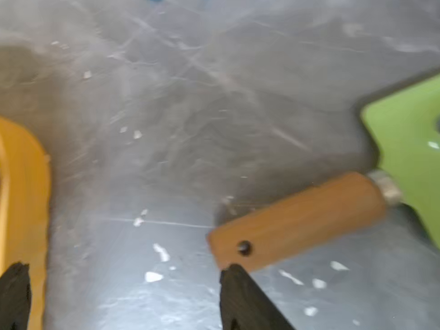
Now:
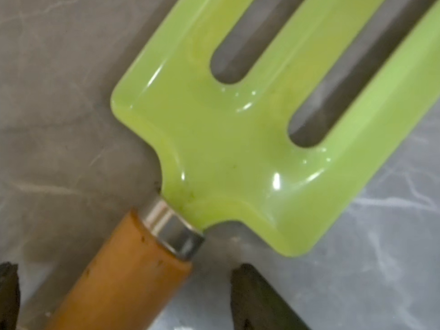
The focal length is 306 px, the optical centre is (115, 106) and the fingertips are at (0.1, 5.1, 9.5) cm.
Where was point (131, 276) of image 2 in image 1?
[355, 195]
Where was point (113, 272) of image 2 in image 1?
[339, 191]
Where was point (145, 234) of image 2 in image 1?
[370, 180]
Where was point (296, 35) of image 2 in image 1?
out of view
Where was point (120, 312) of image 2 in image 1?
[342, 209]
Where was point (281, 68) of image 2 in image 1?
out of view
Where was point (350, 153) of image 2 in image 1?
out of view
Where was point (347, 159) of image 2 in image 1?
out of view
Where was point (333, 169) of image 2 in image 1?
out of view
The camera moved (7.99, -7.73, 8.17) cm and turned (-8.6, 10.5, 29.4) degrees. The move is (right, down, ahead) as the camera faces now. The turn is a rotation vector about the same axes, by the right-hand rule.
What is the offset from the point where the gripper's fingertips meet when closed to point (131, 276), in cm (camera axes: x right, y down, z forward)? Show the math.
In image 1: (355, 195)
Lens distortion: small
With the camera's turn undone = (355, 195) rotated by (8.6, -10.5, -29.4) degrees = (276, 42)
Disparity in y = 42 - 276 = -234 px
Pixels from centre = 42 - 106 = -64 px
Depth = (focal length · move down - pixels from centre · move ahead) / disparity = (306 · (-7.73) - (-64) · 8.17) / (-234) = (-2365.38 - (-522.88)) / (-234) = -1842.5 / (-234) = 7.9 cm
Right of the camera ≈ 0.4 cm
Down from the camera ≈ 4.1 cm
Offset = (right, down, depth) - fingertips = (0.4, 4.1, 7.9) - (0.1, 5.1, 9.5) = (0.3, -1.0, -1.6) cm
Between the fingers? maybe
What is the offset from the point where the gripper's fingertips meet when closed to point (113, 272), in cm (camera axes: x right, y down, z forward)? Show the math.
In image 1: (339, 191)
Lens distortion: small
With the camera's turn undone = (339, 191) rotated by (8.6, -10.5, -29.4) degrees = (264, 45)
Disparity in y = 45 - 272 = -227 px
Pixels from centre = 45 - 106 = -61 px
Depth = (focal length · move down - pixels from centre · move ahead) / disparity = (306 · (-7.73) - (-61) · 8.17) / (-227) = (-2365.38 - (-498.37)) / (-227) = -1867.01 / (-227) = 8.2 cm
Right of the camera ≈ -0.1 cm
Down from the camera ≈ 4.2 cm
Offset = (right, down, depth) - fingertips = (-0.1, 4.2, 8.2) - (0.1, 5.1, 9.5) = (-0.2, -0.9, -1.3) cm
Between the fingers? maybe
